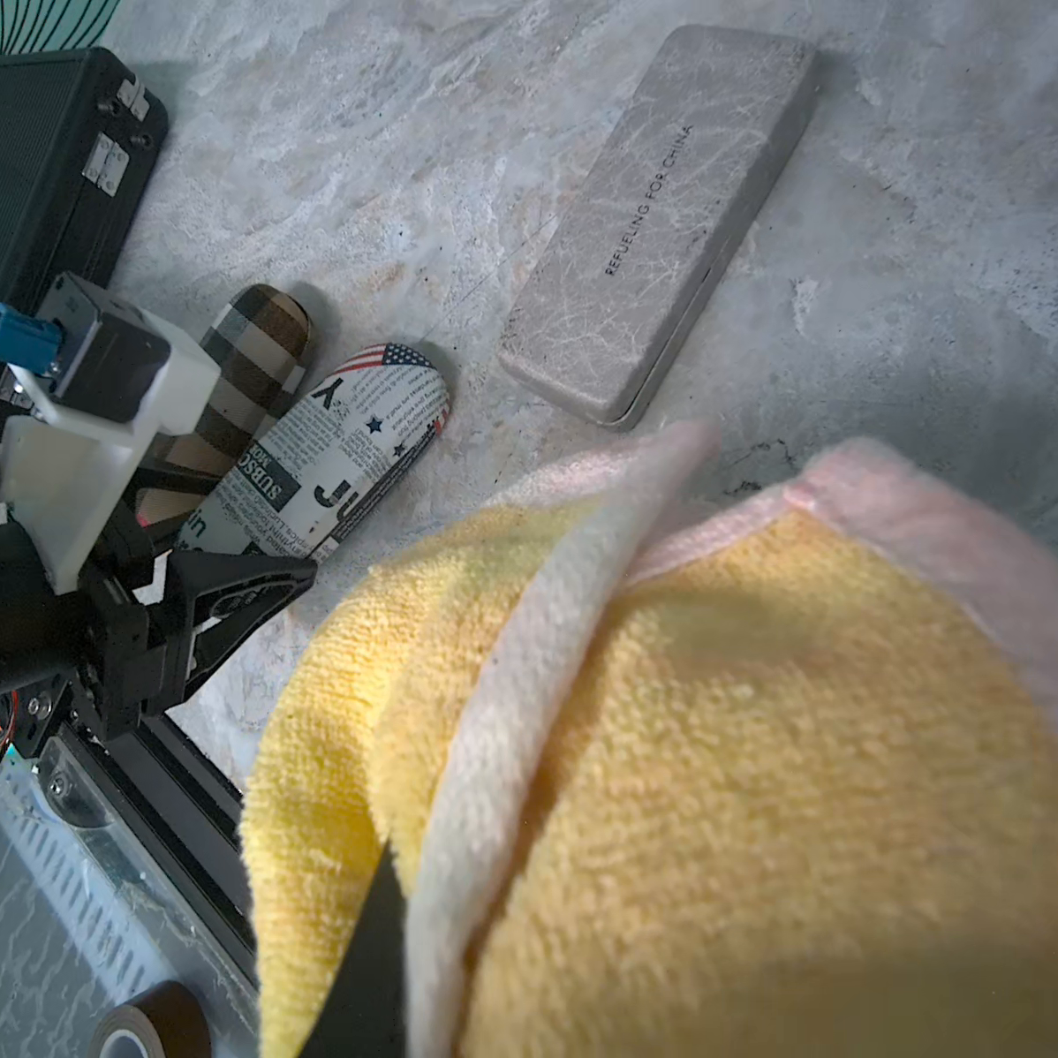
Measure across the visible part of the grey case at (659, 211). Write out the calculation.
Actual span ≈ 7.3 cm
Endpoints: (589, 171), (733, 254)
Apparent span = √((733 − 589)² + (254 − 171)²) = 166 px
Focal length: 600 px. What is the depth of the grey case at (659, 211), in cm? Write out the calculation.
Depth = focal length × actual span ÷ apparent span = 600 × 7.3 ÷ 166 = 26.4 cm
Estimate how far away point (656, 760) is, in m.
0.073
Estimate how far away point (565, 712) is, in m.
0.080
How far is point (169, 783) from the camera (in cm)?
34.6
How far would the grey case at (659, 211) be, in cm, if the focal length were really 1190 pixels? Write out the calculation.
Depth = focal length × actual span ÷ apparent span = 1190 × 7.3 ÷ 166 = 52.3 cm
